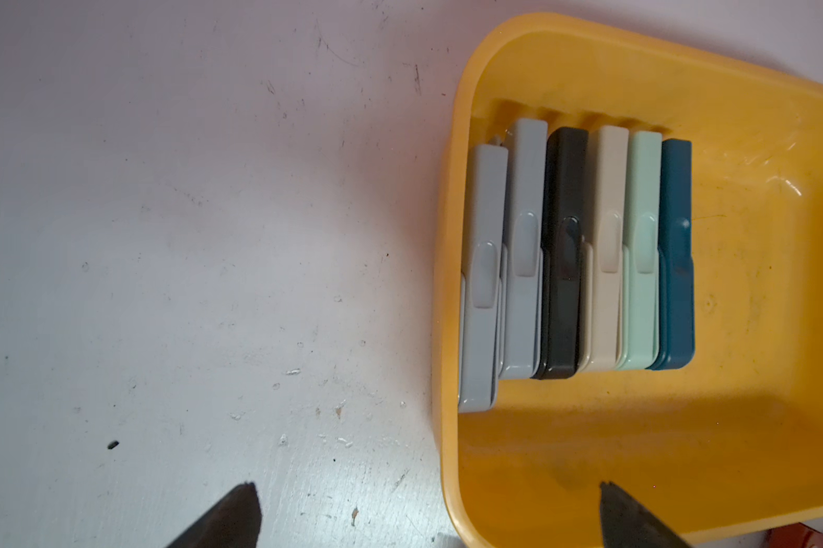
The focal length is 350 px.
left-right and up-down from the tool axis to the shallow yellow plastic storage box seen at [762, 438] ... 28 centimeters to the right, then 13 centimeters down
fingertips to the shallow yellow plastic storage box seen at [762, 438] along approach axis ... 15 centimeters
